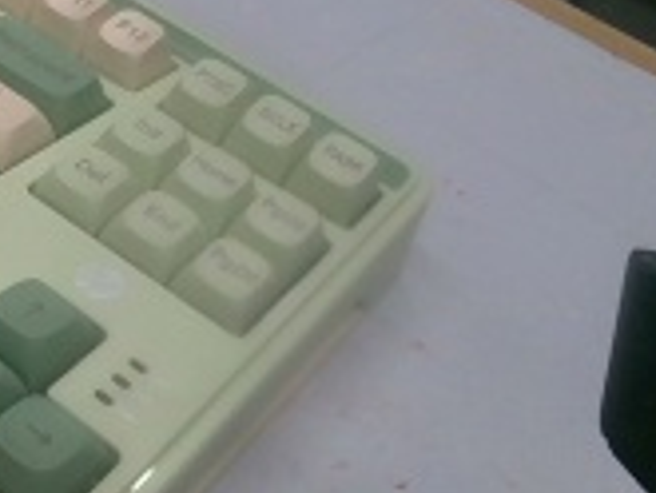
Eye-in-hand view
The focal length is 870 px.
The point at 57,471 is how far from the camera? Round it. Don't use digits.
Thirteen centimetres.
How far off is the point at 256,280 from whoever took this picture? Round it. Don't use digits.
Eighteen centimetres.
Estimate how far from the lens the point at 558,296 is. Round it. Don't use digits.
Twenty-seven centimetres.
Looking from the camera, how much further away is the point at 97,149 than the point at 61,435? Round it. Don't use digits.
Six centimetres.
